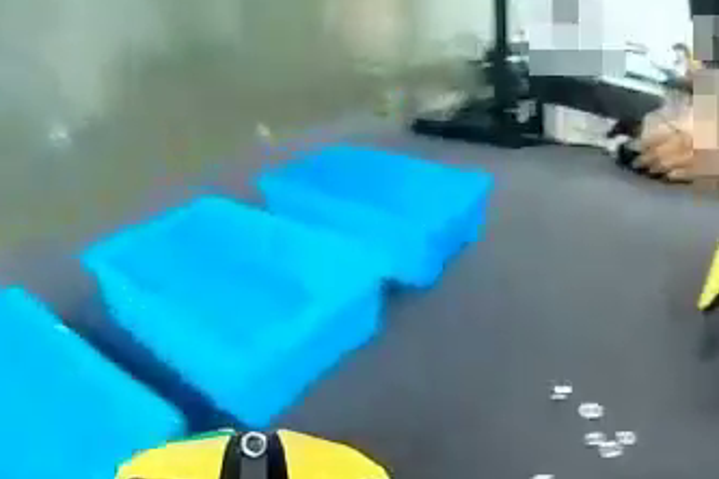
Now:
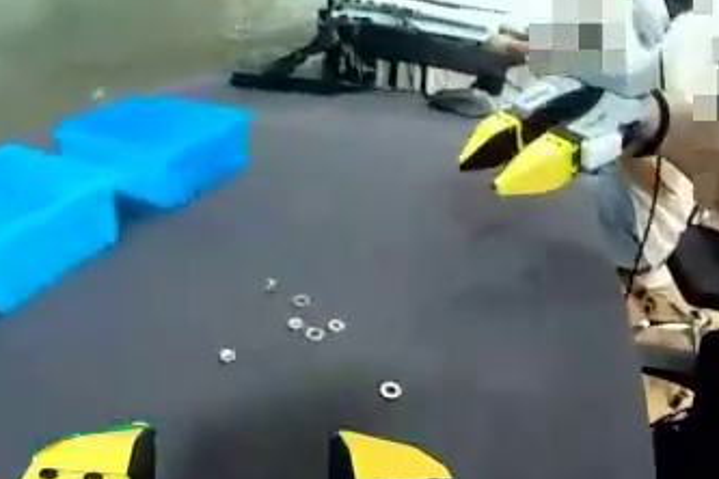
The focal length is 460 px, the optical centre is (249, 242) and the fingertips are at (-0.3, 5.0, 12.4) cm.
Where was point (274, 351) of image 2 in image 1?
[577, 471]
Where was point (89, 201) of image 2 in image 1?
[364, 295]
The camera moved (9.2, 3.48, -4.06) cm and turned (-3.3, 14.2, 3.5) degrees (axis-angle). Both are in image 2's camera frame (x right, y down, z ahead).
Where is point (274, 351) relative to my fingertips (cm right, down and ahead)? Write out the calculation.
Same point in image 1: (577, 471)
Lens distortion: too large to triangulate
Depth: about 22.7 cm
Right of the camera = (x - centre x) * depth / focal length = (274 - 249) * 22.7 / 460 = 1.2 cm
Down from the camera = (y - centre y) * depth / focal length = (351 - 242) * 22.7 / 460 = 5.4 cm
Offset = (right, down, depth) - fingertips = (1.2, 5.4, 22.7) - (-0.3, 5.0, 12.4) = (1.5, 0.4, 10.3) cm
Between the fingers? no
